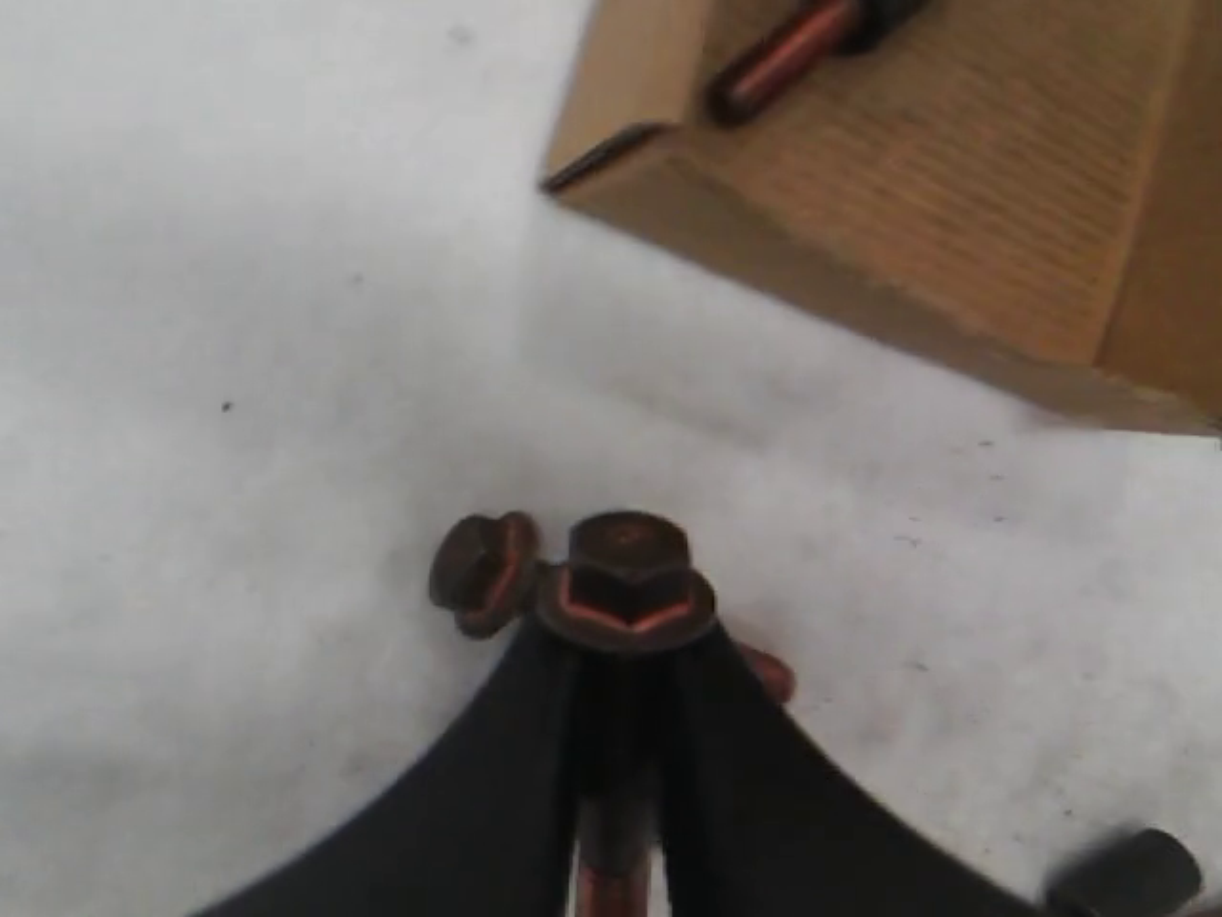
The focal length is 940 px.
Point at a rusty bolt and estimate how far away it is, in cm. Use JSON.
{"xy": [482, 577], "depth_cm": 14.2}
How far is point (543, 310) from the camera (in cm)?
15.5
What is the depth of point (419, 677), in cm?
14.9
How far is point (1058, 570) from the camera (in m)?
0.212
